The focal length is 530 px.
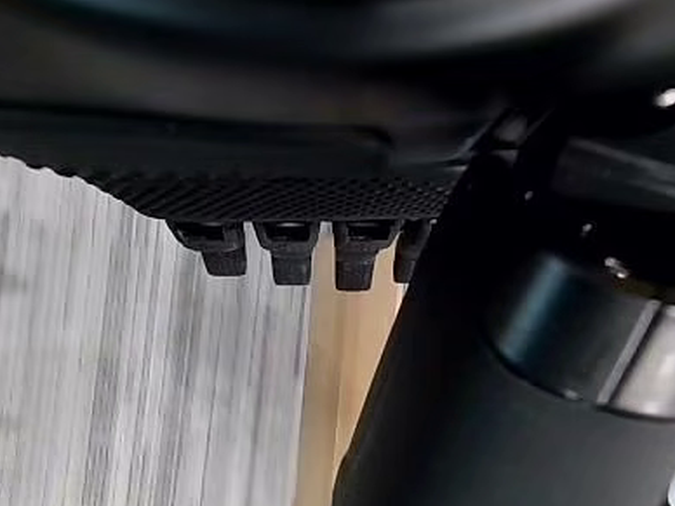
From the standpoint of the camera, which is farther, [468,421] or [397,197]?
[397,197]

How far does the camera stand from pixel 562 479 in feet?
0.182

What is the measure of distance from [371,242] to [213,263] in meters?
0.054

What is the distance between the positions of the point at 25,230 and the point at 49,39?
23.69 inches

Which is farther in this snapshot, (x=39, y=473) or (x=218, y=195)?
(x=39, y=473)

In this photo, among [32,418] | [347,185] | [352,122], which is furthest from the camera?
[32,418]

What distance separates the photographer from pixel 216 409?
70.8 centimetres

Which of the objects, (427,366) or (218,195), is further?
(218,195)

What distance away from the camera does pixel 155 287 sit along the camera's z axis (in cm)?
66.2

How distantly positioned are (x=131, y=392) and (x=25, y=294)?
0.543ft

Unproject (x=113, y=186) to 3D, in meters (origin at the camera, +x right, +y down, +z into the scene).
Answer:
(-0.036, -0.010, 0.088)

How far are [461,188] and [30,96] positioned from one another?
46mm

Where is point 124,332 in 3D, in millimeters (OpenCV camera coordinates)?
(-259, 98, 631)

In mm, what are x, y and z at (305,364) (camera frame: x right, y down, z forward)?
(-51, 178, 823)

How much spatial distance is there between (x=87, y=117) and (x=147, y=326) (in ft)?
2.099

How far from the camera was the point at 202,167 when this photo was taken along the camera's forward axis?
2.53 inches

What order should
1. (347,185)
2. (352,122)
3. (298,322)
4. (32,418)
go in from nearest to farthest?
(352,122) → (347,185) → (32,418) → (298,322)

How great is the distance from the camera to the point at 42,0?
0.152 ft

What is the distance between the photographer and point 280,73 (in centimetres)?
5.0

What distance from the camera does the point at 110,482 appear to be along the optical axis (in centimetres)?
60.7

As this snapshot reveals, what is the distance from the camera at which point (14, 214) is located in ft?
1.838

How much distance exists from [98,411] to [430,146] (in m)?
0.653

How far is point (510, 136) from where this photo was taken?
57 mm
